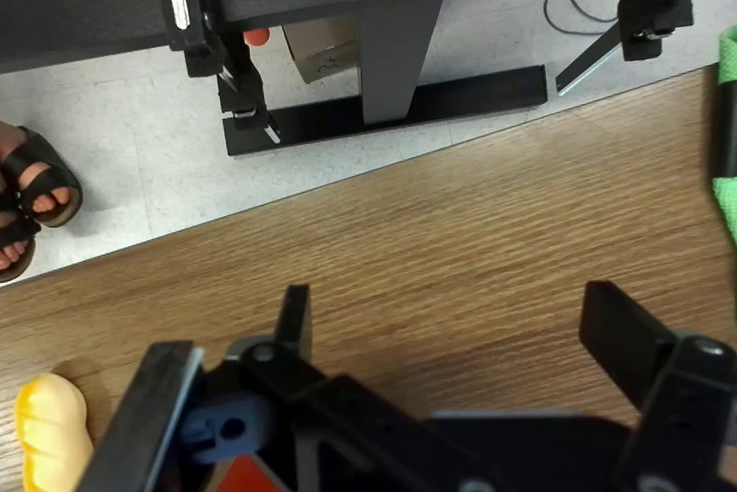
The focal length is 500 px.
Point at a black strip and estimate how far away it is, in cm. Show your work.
Position in the image: (735, 91)
Edges: (728, 176), (735, 80)
Span in pixels = sqrt((735 - 728)^2 + (176 - 80)^2) = 96 px
Actual span ≈ 5.0 cm
Depth = focal length * actual span / span in pixels = 500 * 5.0 / 96 = 26.0 cm
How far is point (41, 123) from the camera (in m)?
0.99
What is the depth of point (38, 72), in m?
1.00
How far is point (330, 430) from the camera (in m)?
0.09
